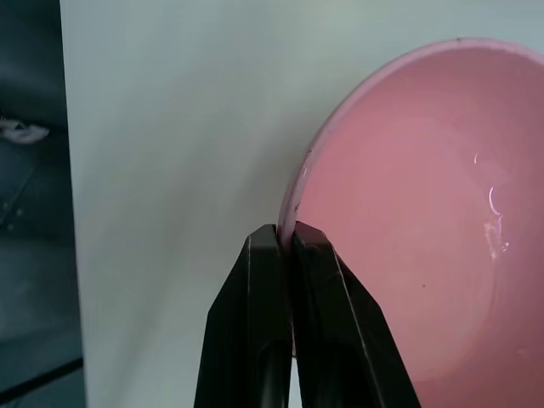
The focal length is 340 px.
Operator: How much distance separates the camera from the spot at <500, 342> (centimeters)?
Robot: Close to 14.5 centimeters.
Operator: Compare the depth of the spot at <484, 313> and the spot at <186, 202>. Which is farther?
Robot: I think the spot at <186, 202>.
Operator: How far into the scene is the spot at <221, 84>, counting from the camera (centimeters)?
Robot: Close to 19.1 centimeters.
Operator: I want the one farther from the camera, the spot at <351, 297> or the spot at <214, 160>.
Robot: It would be the spot at <214, 160>.
